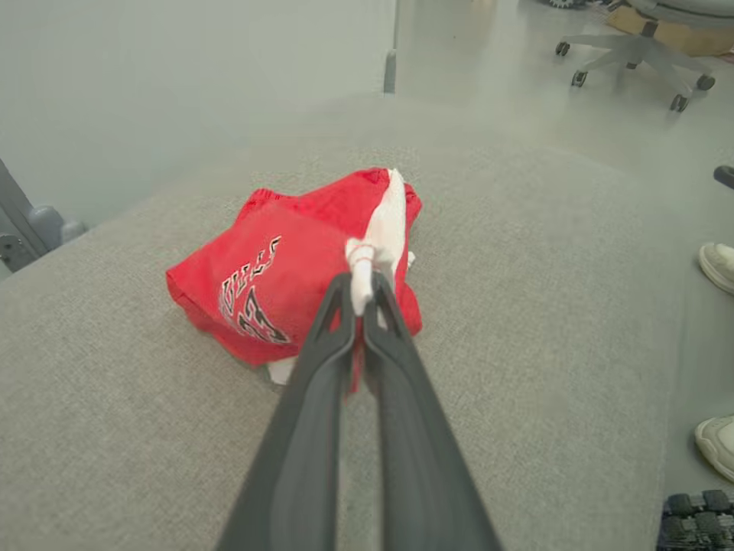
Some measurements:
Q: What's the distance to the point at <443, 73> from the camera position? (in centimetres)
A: The camera is 159.2 cm from the point at <443, 73>.
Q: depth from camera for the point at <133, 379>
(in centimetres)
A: It's roughly 21.3 cm from the lens.
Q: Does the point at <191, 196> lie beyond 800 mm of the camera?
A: No
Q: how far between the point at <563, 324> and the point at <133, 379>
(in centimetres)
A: About 28.7 cm apart.
